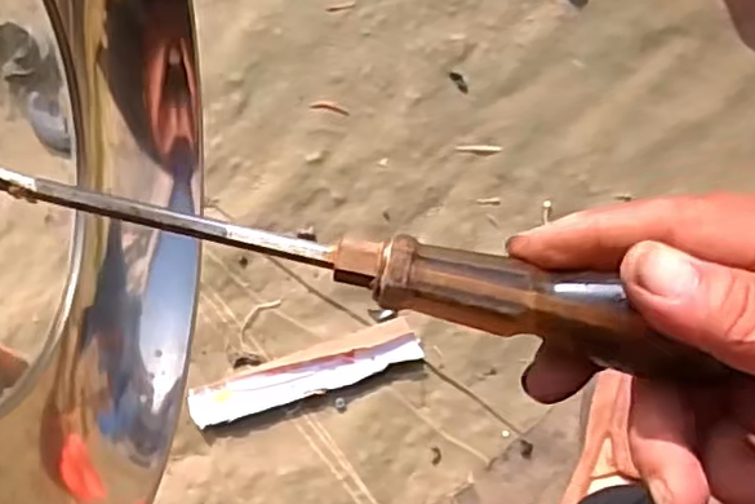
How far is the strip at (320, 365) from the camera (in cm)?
68.9
